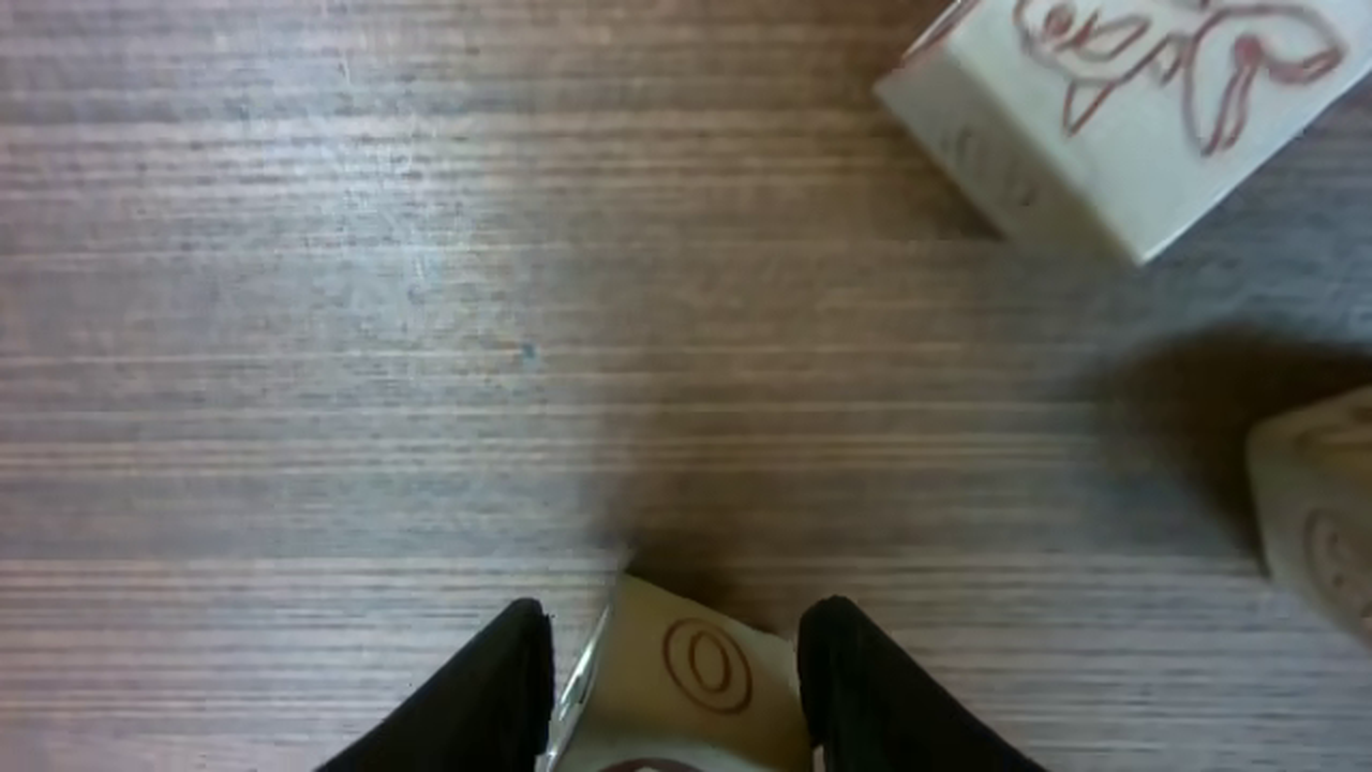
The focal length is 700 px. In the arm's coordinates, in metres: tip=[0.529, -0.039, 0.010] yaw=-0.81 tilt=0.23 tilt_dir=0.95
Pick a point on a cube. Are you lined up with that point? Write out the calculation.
Cube: pixel (1098, 110)
Spot straight below the gripper: (682, 633)
Error right in the picture: about 0.040 m
Error up in the picture: about 0.065 m
Picture right, in the arm's axes = (cos(yaw), sin(yaw)) = (cos(-0.81), sin(-0.81)) = (0.689, -0.724)
Picture up, in the arm's axes = (-sin(yaw), cos(yaw)) = (0.724, 0.689)
Move = error right * picture right + error up * picture up = 0.040 * (0.689, -0.724) + 0.065 * (0.724, 0.689) = (0.075, 0.016) m
New position = tip + move = (0.529, -0.039) + (0.075, 0.016) = (0.604, -0.023) m
Distance to move = sqrt(0.075^2 + 0.016^2) = 0.077 m
Lined up (within 0.02 m)? 0.077 >= 0.02, so no
